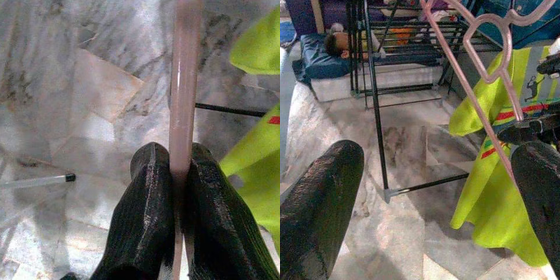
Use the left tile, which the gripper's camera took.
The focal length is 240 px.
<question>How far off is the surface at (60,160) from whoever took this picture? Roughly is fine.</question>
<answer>approximately 32 in</answer>
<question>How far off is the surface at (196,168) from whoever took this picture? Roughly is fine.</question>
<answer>approximately 3 in</answer>
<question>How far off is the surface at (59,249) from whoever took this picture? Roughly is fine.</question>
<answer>approximately 29 in</answer>
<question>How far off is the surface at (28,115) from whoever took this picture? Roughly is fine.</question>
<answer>approximately 35 in</answer>
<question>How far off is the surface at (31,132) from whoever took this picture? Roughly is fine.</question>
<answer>approximately 34 in</answer>
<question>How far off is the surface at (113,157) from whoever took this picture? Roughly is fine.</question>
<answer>approximately 31 in</answer>
